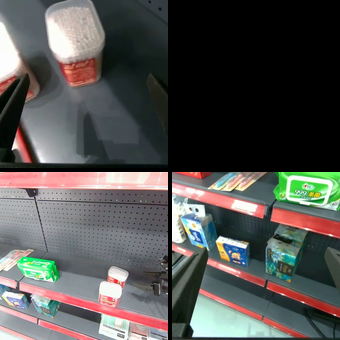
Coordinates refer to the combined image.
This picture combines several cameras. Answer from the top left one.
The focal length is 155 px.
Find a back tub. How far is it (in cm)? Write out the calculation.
Pixel: (76, 42)
Endpoints: (50, 49), (105, 35)
Apparent span = √((105 - 50)² + (49 - 35)²) = 57 px
True span ≈ 6.6 cm
Depth = focal length × true span / apparent span = 155 × 6.6 / 57 = 17.9 cm
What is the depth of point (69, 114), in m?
0.209
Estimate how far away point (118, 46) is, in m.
0.255
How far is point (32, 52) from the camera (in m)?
0.285
